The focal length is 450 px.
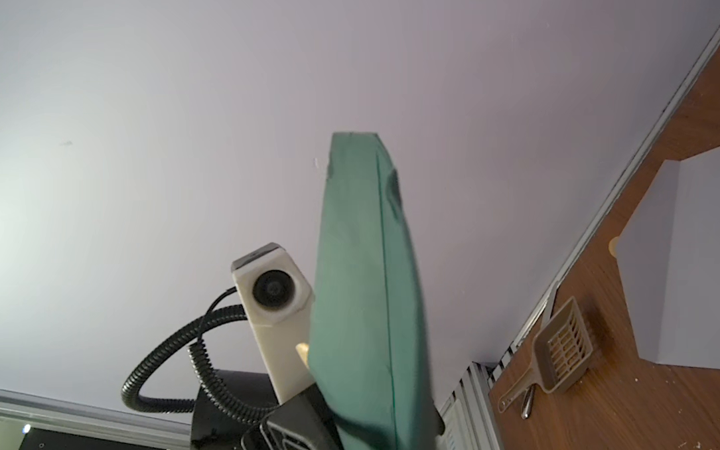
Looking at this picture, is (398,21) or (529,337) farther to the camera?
(529,337)

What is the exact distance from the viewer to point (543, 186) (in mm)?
615

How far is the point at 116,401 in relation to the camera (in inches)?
29.03

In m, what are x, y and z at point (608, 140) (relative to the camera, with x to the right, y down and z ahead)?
(0.350, -0.110, 0.594)

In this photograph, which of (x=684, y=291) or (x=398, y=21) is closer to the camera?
(x=684, y=291)

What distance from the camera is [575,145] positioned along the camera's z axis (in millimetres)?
594

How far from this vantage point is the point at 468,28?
0.53 meters

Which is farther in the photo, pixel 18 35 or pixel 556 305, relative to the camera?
pixel 556 305

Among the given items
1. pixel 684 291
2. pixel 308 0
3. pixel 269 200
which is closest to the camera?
pixel 684 291

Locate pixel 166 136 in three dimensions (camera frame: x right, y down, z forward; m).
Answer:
(-0.228, -0.098, 0.582)

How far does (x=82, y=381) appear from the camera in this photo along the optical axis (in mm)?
717

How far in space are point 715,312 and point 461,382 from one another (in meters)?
0.44

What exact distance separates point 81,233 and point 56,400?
0.28 meters

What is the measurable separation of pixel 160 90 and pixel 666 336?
24.77 inches

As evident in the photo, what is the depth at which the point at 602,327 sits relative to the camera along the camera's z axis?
0.53m

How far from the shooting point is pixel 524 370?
0.65 metres

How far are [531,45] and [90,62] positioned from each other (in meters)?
0.51

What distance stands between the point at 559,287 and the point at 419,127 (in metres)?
0.32

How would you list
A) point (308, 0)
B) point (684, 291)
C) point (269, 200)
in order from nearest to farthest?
1. point (684, 291)
2. point (308, 0)
3. point (269, 200)

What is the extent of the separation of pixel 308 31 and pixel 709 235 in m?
0.49

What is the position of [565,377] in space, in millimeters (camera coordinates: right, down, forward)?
(270, 186, 545)

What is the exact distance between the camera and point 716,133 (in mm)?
480

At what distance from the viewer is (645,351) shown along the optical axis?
1.510ft
